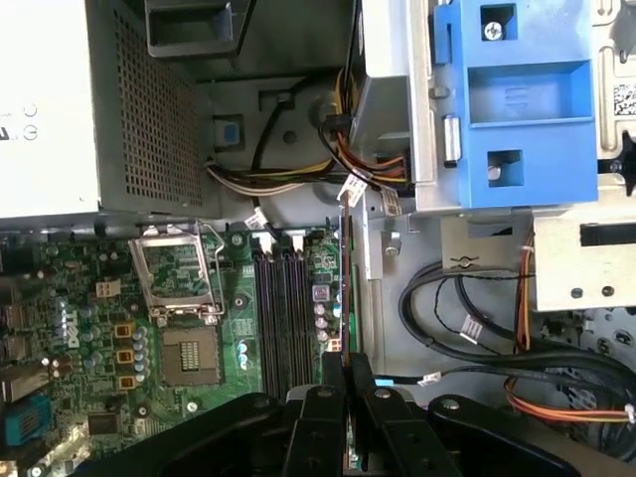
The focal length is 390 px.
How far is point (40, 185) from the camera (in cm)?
13.1
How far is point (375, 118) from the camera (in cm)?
17.8
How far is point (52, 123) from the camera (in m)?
0.130
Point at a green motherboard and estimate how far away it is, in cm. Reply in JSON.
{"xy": [89, 298], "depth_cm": 27.1}
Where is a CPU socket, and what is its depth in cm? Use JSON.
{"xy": [189, 353], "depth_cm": 27.7}
